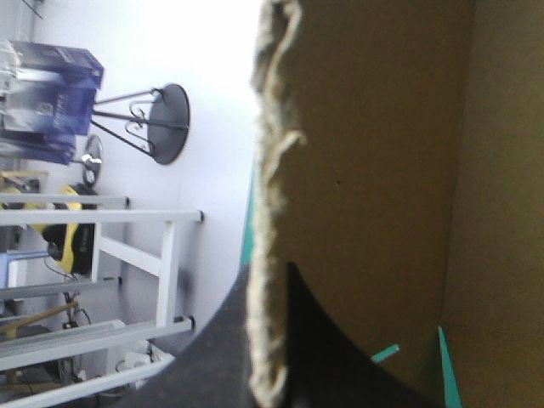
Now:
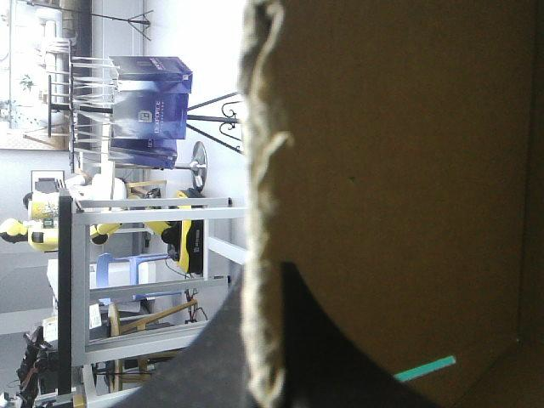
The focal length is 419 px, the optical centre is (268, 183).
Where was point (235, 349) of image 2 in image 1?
on the gripper
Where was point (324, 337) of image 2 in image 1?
on the gripper
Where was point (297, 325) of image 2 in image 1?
on the gripper
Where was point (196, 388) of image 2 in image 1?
on the gripper
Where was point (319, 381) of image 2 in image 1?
on the gripper
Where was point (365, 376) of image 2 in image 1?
on the gripper
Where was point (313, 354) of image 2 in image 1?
on the gripper
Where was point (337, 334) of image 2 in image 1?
on the gripper
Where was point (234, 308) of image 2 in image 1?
on the gripper
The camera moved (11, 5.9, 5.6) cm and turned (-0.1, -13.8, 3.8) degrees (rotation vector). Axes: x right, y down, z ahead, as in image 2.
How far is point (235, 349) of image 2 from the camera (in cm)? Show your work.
In image 1: it moves with the camera, so can't triangulate
Depth by eye ≈ 7.5 cm
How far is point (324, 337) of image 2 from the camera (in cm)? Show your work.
In image 1: it moves with the camera, so can't triangulate
Depth by eye ≈ 7.9 cm
